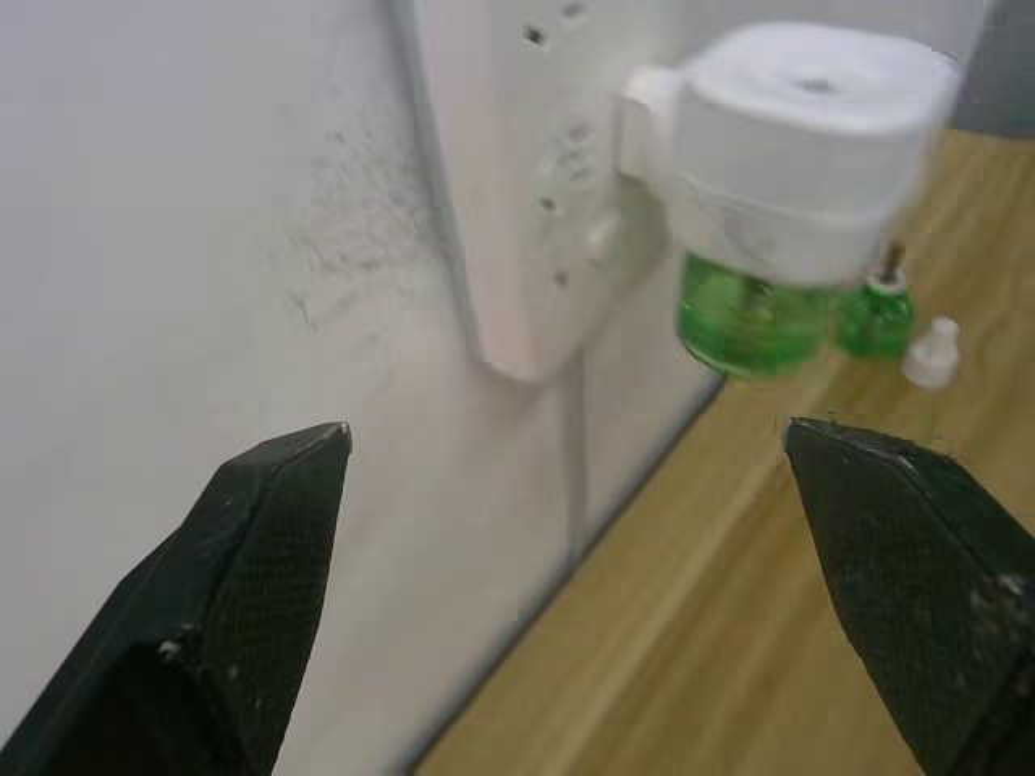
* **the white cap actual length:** 4.7 cm
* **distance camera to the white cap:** 39.3 cm
